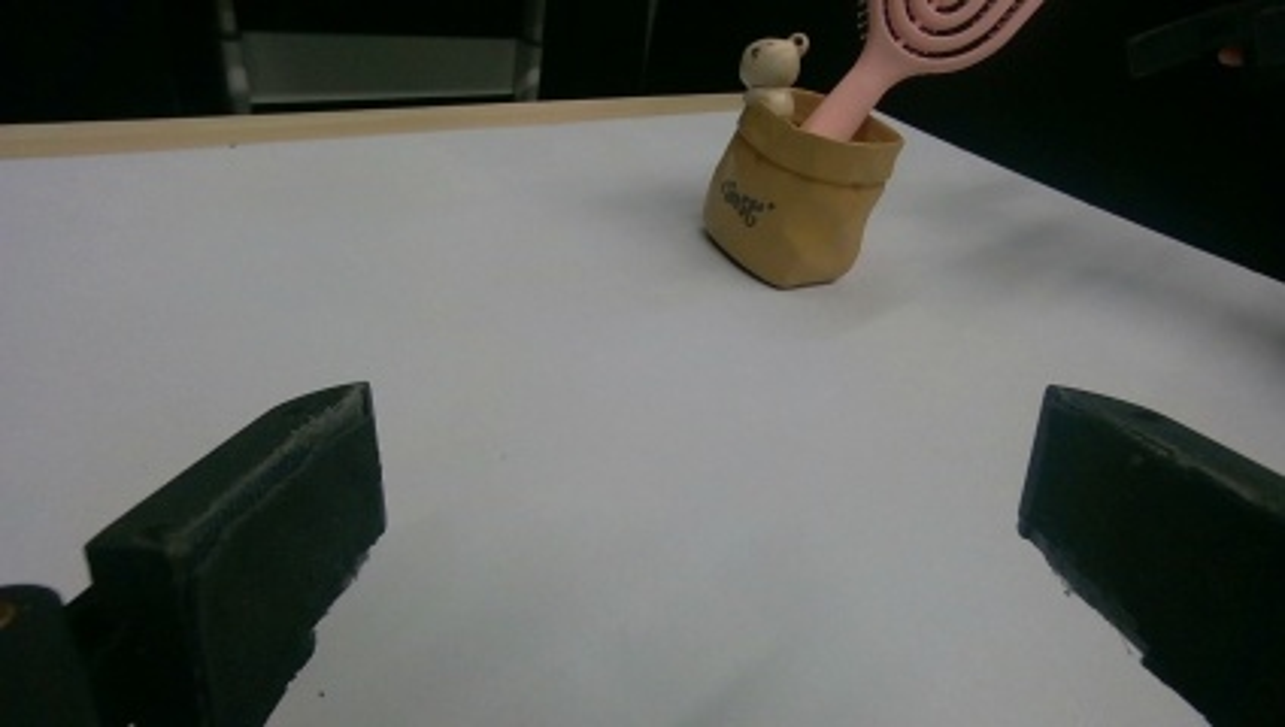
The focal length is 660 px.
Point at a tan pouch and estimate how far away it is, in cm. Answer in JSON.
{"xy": [795, 186], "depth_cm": 29.8}
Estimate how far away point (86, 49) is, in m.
1.133
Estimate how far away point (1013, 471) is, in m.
0.256
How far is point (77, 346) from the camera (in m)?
0.205
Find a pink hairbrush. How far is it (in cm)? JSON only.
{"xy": [934, 37], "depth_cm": 29.1}
